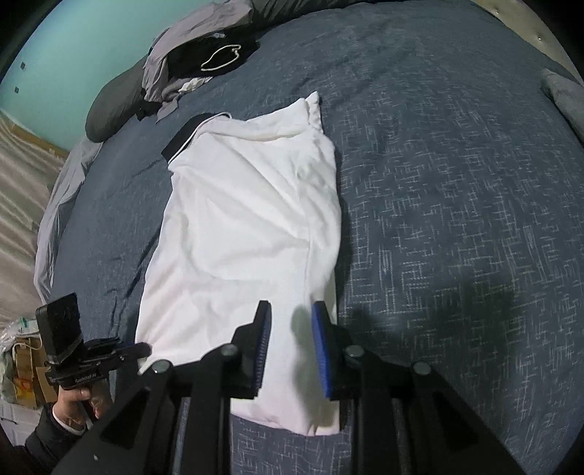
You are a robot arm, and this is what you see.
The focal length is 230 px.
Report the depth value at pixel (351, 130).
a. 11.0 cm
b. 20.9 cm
b. 20.9 cm
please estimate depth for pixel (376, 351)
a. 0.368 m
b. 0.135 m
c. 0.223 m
b. 0.135 m
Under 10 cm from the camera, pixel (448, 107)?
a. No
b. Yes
a. No
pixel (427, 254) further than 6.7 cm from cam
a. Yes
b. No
a. Yes
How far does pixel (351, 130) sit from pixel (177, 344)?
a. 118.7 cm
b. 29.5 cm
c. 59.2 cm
b. 29.5 cm
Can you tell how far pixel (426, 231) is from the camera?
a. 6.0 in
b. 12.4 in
a. 6.0 in
